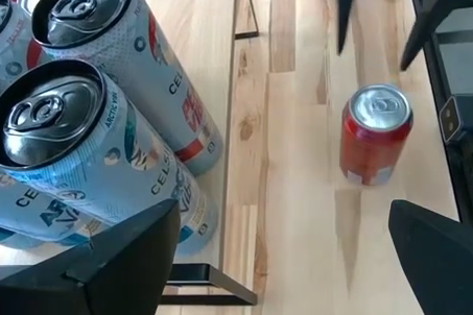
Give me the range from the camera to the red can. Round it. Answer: 30 cm
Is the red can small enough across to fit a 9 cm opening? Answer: Yep
